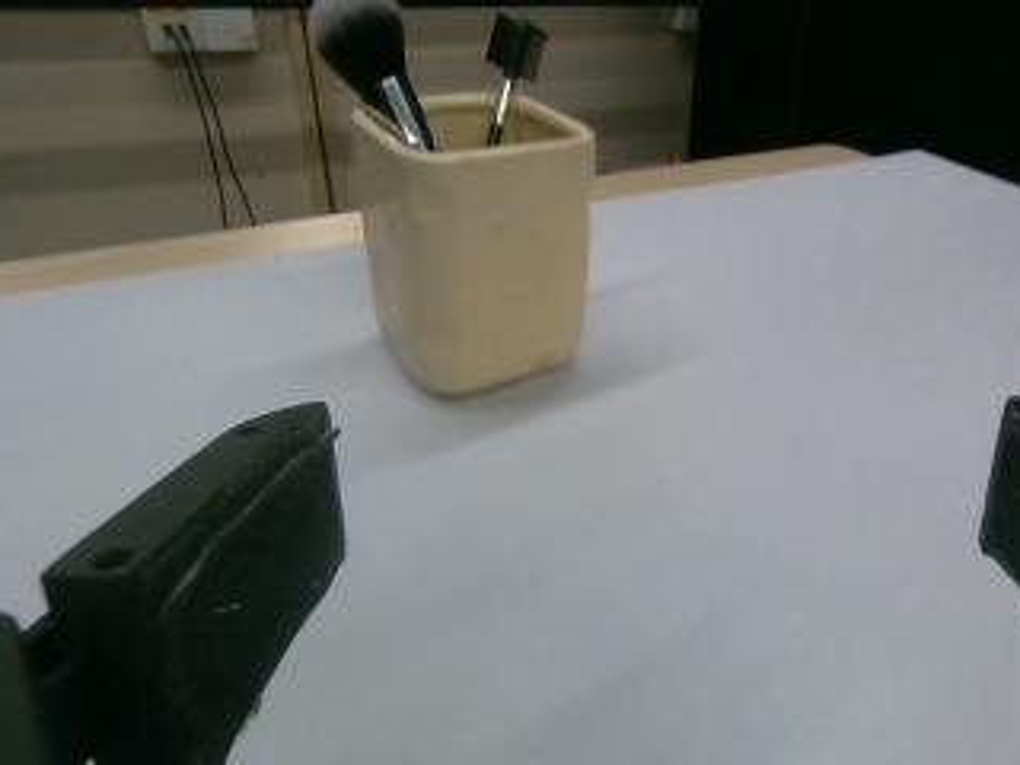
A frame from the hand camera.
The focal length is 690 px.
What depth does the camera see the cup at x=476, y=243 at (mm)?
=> 260 mm
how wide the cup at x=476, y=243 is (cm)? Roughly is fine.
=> 9 cm
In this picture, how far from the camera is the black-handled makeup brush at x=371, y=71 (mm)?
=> 271 mm
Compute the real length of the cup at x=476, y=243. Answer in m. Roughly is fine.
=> 0.13 m
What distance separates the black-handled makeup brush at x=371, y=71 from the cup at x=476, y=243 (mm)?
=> 83 mm
